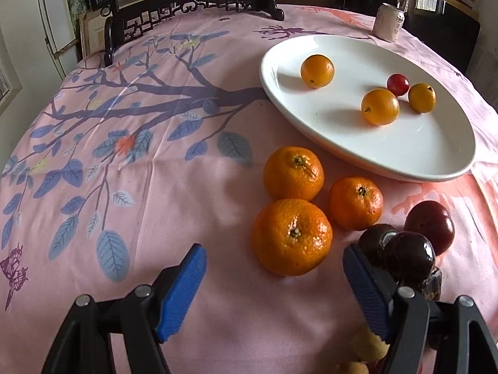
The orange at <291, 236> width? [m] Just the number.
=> 0.043
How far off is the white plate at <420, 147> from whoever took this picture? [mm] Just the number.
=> 194
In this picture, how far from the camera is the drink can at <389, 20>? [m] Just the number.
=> 0.356
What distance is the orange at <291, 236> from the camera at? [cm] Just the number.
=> 11.3
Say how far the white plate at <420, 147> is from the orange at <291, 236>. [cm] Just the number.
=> 17.5
